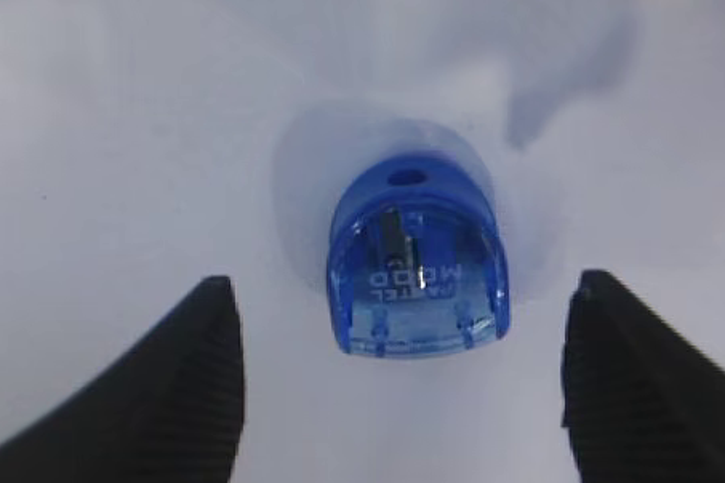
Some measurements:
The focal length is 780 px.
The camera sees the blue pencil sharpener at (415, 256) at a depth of 6 inches.
